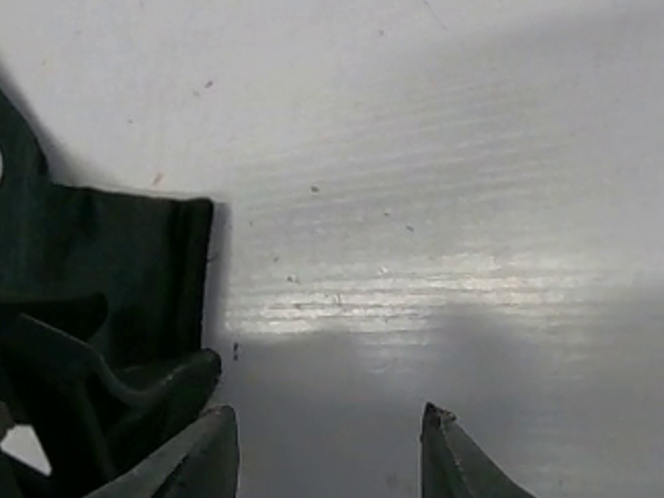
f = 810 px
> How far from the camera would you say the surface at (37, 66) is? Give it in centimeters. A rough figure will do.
around 37 centimeters
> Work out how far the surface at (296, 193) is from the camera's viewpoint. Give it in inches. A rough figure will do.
around 11 inches
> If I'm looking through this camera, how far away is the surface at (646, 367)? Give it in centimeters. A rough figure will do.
around 21 centimeters
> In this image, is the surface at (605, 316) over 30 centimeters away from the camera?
no
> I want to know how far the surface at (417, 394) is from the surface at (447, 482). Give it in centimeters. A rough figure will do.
around 14 centimeters
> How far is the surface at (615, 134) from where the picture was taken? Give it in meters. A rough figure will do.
around 0.23 meters
